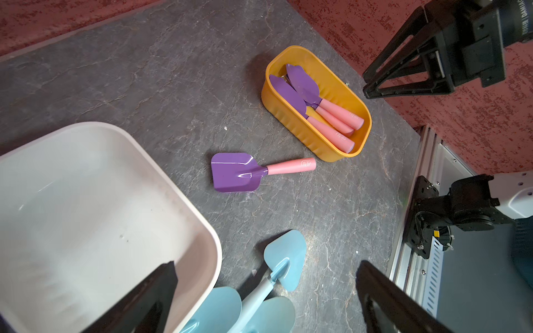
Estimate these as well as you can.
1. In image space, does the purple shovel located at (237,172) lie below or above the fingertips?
above
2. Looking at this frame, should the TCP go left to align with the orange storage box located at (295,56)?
nope
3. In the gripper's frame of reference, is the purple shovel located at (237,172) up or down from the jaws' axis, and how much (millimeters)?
73mm down
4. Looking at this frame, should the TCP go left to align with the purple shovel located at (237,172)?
yep
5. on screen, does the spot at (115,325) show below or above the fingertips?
below
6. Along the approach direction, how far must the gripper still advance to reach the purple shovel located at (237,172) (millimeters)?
approx. 228mm
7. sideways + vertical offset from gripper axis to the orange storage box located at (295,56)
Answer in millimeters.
71mm to the right, then 103mm up
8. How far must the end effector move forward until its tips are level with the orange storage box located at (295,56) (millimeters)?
approx. 425mm
